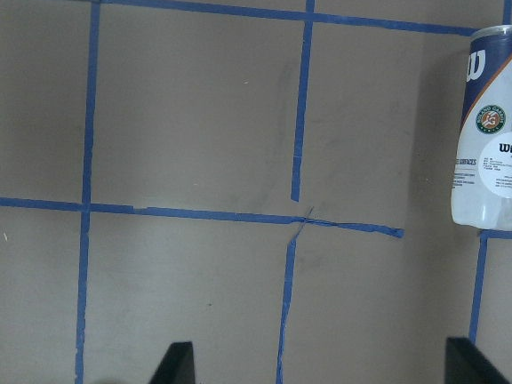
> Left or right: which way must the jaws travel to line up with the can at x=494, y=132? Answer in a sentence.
Relative to my fingers, the can at x=494, y=132 is on my right.
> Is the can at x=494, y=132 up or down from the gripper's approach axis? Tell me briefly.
It's up.
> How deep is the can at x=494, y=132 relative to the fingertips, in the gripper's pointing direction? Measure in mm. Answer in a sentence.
Only counting the approach direction, the can at x=494, y=132 is forward of the fingertip plane by 287 millimeters.
